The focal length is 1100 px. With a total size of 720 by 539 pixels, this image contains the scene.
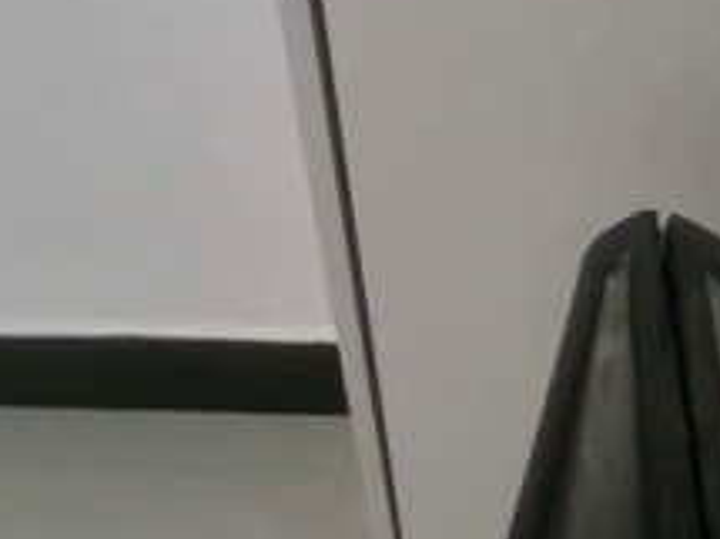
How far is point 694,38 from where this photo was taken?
271 millimetres

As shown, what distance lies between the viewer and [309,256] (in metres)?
0.670

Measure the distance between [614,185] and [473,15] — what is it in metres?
0.064

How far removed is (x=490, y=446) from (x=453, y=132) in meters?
0.131

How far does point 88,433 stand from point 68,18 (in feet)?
0.929

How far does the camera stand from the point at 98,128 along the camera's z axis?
63.6cm

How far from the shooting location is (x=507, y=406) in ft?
1.213

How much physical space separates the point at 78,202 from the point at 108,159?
3.9 centimetres

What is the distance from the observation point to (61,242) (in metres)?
0.696

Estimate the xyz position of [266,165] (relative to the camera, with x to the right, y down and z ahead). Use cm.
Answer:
(-4.8, -5.7, 63.3)

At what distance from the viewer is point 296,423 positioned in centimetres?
74.0

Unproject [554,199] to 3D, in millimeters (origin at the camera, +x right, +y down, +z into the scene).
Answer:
(56, -20, 310)

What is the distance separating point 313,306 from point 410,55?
41.3 centimetres

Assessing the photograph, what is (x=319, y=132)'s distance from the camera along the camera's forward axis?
306mm

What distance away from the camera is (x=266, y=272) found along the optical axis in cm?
68.4

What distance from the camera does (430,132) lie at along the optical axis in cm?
30.2

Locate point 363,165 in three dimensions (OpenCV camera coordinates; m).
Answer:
(0.002, -0.029, 0.313)

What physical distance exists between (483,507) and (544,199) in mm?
145
